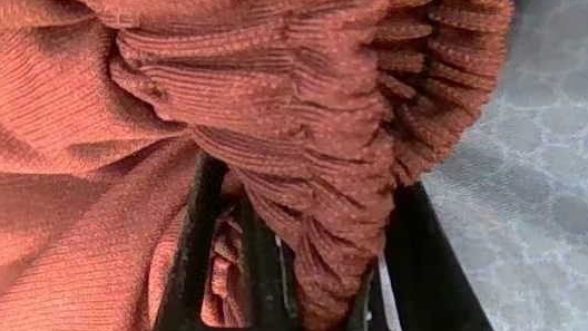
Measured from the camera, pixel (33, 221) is 13.9 centimetres away.
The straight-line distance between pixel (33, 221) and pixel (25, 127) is 3.1 centimetres.
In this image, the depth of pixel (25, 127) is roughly 11.4 centimetres.
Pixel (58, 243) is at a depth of 14.0 centimetres.
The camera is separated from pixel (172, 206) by 13.4 centimetres.
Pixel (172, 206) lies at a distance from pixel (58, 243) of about 2.6 centimetres.
